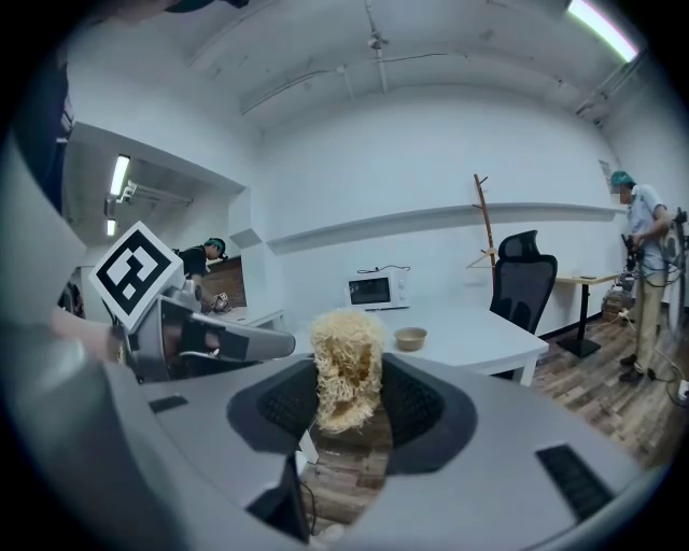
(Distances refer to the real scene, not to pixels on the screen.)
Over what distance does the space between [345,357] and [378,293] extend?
98.0 cm

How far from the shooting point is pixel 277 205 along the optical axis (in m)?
1.674

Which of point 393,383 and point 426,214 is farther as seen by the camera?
point 426,214

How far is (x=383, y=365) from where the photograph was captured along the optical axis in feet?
0.313

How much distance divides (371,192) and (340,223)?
1.337ft

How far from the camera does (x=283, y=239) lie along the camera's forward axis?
1719 mm

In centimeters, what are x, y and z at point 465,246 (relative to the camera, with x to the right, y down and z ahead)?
(106.3, -24.6, 129.5)

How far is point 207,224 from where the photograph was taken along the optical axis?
2157 mm

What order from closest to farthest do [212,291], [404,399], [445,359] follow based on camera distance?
[404,399], [445,359], [212,291]

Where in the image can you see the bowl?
(409, 339)

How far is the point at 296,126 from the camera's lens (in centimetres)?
159.4

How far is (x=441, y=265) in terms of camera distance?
136.5 centimetres

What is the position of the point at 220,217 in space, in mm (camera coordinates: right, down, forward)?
(-1996, -866, 2059)

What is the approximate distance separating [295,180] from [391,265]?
1376mm

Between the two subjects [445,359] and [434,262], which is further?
[434,262]

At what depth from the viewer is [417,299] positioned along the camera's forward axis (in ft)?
3.894

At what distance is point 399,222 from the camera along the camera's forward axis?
4.787ft

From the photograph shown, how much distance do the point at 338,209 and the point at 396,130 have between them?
103.0 centimetres
